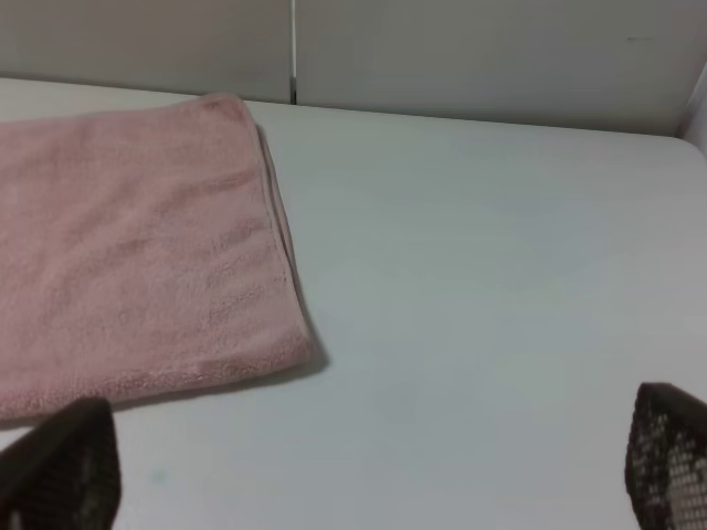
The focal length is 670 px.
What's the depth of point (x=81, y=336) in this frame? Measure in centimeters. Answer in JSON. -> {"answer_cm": 45.2}
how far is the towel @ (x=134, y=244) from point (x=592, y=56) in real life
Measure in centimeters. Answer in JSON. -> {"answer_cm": 48.4}
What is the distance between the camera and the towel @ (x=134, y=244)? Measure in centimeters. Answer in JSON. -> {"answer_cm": 51.2}
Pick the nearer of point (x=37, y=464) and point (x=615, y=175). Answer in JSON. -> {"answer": "point (x=37, y=464)"}
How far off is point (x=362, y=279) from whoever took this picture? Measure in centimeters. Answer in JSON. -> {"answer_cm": 51.9}
